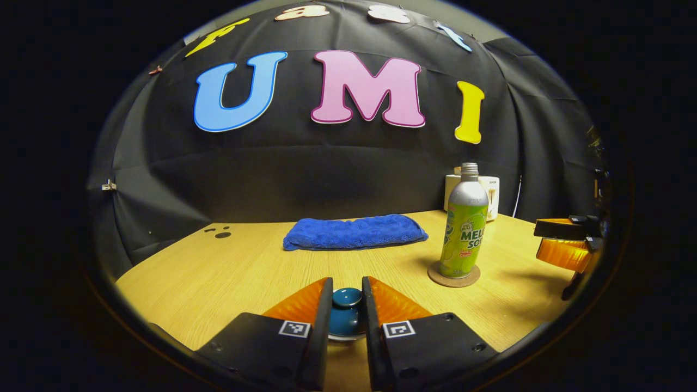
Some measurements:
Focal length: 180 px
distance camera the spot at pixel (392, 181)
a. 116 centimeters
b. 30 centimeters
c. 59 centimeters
c.
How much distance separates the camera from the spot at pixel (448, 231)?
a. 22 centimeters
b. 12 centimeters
a.
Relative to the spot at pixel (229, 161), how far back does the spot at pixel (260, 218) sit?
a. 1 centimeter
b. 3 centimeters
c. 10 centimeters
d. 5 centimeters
c.
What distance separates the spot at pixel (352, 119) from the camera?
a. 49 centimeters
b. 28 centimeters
a.
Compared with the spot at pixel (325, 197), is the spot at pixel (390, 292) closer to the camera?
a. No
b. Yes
b.
